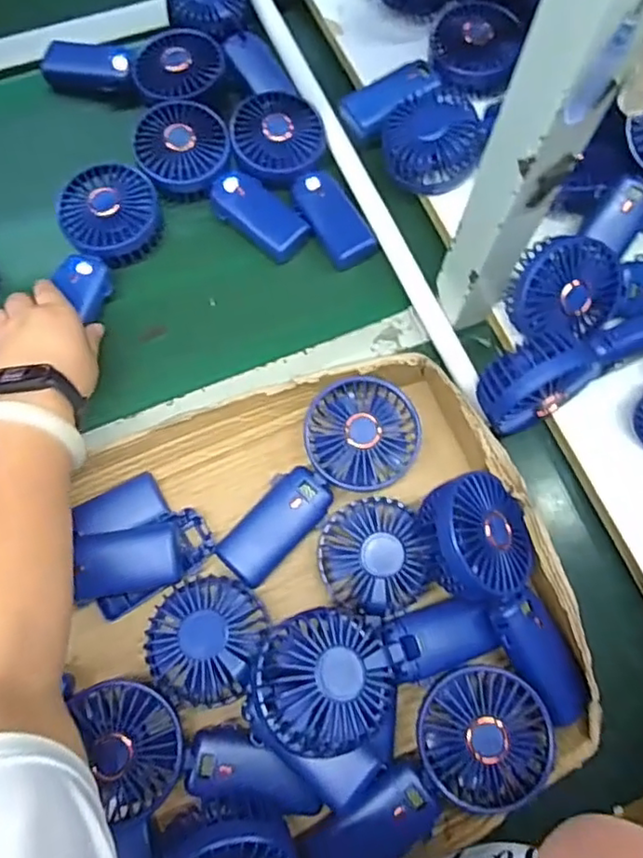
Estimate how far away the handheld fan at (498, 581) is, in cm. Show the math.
Endpoints: (464, 474), (557, 726)
Actual span ≈ 19.0 cm
Apparent span = √((557 - 464)² + (726 - 474)²) = 269 px
Focal length ≈ 620 px
Depth = focal length × actual span / apparent span = 620 × 19.0 / 269 = 43.8 cm
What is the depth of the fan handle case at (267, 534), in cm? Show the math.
Endpoints: (321, 478), (231, 570)
Actual span ≈ 9.8 cm
Apparent span = √((321 - 231)² + (570 - 478)²) = 129 px
Depth = focal length × actual span / apparent span = 620 × 9.8 / 129 = 47.1 cm
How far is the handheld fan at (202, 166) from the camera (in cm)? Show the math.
Endpoints: (149, 109), (287, 259)
Actual span ≈ 19.0 cm
Apparent span = √((287 - 149)² + (259 - 109)²) = 204 px
Depth = focal length × actual span / apparent span = 620 × 19.0 / 204 = 57.7 cm
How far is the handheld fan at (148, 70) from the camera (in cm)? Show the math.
Endpoints: (42, 75), (225, 61)
Actual span ≈ 18.3 cm
Apparent span = √((225 - 42)² + (75 - 61)²) = 184 px
Depth = focal length × actual span / apparent span = 620 × 18.3 / 184 = 61.7 cm
